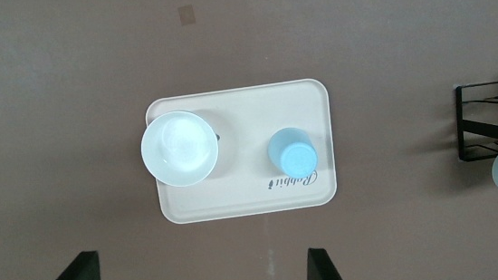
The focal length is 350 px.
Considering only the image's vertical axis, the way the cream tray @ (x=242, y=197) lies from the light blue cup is down.
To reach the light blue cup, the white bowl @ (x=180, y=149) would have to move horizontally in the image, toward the right.
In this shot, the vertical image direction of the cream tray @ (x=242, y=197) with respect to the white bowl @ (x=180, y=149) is down.
